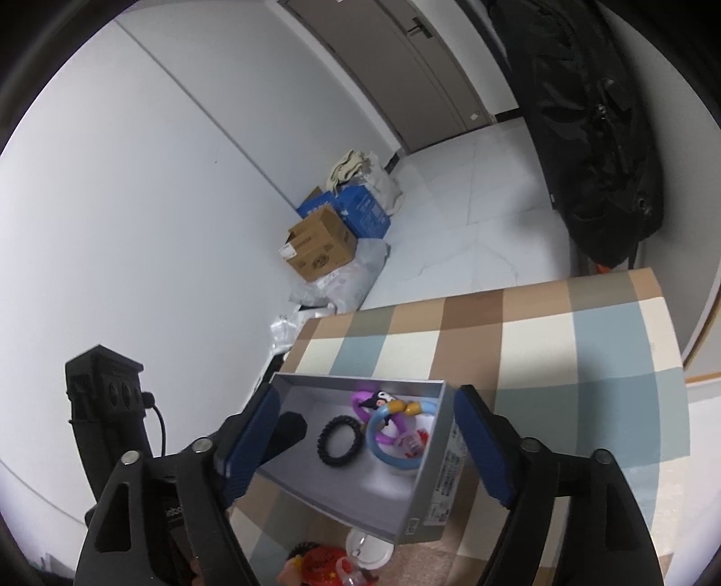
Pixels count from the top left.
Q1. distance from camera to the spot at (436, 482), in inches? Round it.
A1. It's about 5 in away.

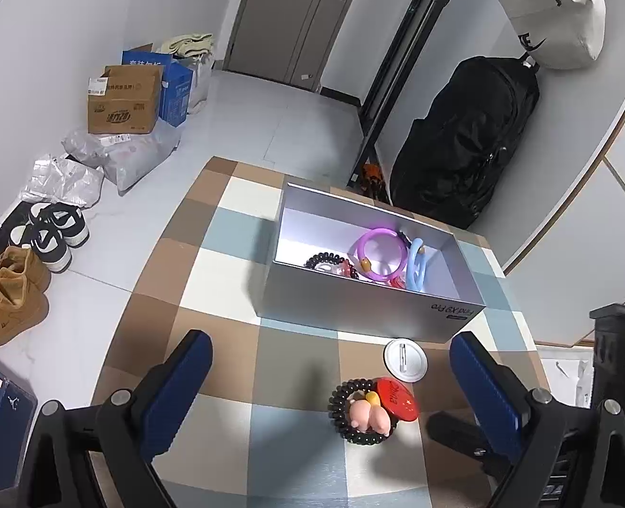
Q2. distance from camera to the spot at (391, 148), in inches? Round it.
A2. It's about 50 in away.

